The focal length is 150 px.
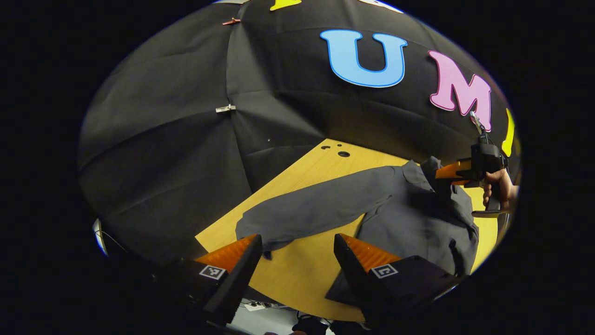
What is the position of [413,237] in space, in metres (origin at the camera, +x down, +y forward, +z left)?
(0.175, 0.235, -0.269)

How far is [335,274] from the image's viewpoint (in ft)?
0.657

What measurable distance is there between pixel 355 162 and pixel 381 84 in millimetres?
370

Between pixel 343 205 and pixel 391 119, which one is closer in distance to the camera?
pixel 343 205

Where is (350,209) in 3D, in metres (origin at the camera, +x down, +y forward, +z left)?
(0.108, 0.347, -0.132)

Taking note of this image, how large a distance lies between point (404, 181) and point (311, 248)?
0.421 metres

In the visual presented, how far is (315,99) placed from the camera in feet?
1.949

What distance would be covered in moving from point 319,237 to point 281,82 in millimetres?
724

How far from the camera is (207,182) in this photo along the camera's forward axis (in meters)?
0.622

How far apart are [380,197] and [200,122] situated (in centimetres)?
75.6

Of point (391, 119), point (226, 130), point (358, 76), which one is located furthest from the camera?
point (226, 130)

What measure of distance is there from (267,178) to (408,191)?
0.690 m

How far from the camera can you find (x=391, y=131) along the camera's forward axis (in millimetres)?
521

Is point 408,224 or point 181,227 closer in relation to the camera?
point 408,224

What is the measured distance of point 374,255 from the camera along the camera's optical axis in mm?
92

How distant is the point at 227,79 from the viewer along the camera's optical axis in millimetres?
518

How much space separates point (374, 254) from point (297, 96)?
717 millimetres

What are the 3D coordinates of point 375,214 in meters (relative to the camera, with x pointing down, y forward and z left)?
(0.122, 0.322, -0.195)

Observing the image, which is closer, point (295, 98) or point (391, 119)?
point (391, 119)

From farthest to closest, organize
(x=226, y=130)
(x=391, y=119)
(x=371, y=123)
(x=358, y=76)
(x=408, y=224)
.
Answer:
(x=226, y=130) → (x=371, y=123) → (x=391, y=119) → (x=358, y=76) → (x=408, y=224)

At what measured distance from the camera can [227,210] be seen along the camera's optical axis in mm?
730

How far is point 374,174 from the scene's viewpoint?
0.480 metres

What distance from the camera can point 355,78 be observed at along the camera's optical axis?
426mm
